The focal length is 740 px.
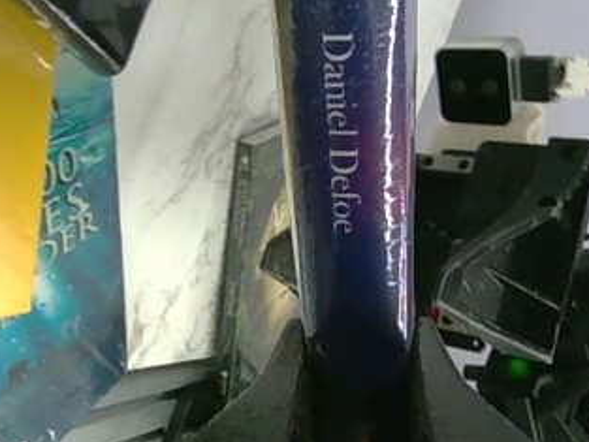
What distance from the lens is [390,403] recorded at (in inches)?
4.40

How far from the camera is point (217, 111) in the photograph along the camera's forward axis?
45.1 centimetres

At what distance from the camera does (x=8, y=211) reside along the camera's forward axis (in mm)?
254

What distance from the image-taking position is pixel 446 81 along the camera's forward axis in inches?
14.70

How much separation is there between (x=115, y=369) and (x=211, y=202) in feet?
0.43

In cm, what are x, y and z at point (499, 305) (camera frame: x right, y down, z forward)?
(8.1, 3.3, 28.4)

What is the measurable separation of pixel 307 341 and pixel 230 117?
367 millimetres

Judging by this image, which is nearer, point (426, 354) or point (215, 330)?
point (426, 354)

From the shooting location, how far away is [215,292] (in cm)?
54.1

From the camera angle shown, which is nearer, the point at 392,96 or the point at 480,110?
the point at 392,96

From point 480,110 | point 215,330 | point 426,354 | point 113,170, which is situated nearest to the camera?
point 426,354

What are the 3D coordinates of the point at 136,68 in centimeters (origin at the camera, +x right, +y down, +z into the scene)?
(-7.6, -7.4, 36.9)

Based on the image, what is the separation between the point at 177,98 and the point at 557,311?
0.758 ft

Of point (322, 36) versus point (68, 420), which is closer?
point (322, 36)

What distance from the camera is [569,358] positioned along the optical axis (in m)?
0.39

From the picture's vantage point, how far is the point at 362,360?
4.24 inches

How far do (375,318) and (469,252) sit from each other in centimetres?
16.6

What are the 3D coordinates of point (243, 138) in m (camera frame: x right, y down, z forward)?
(-0.032, -0.054, 0.490)

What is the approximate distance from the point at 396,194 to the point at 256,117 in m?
0.41

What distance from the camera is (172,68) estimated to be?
395 millimetres

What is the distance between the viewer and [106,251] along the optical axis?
35.5 centimetres

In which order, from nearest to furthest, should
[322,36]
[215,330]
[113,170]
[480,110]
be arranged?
[322,36] < [113,170] < [480,110] < [215,330]

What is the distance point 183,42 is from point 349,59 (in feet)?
1.07
